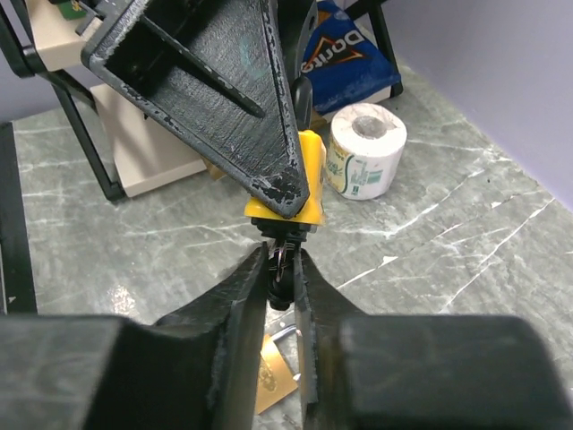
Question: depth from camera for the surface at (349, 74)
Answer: 55.6 cm.

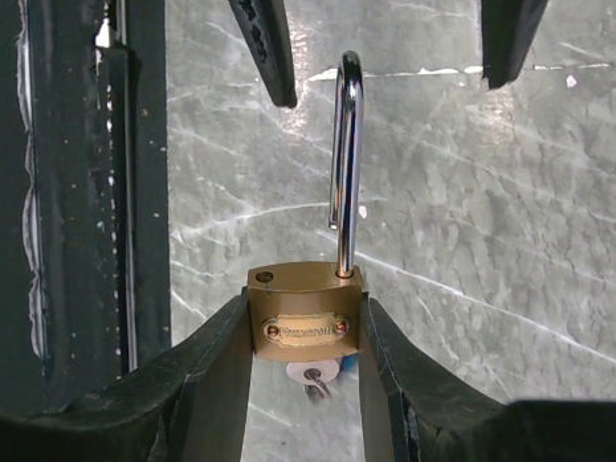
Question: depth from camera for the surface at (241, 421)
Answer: 12.8 cm.

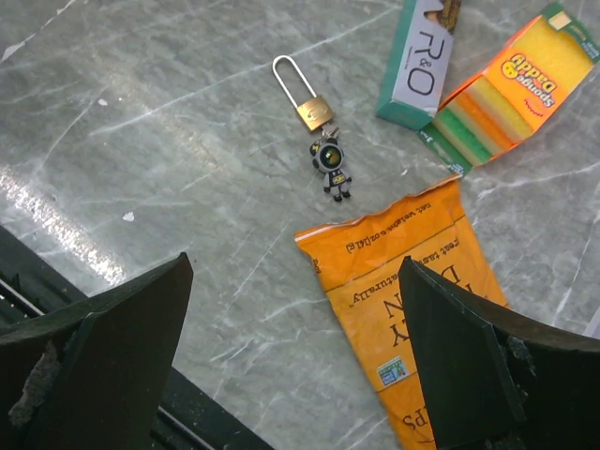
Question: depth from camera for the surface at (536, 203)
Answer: 39.6 cm.

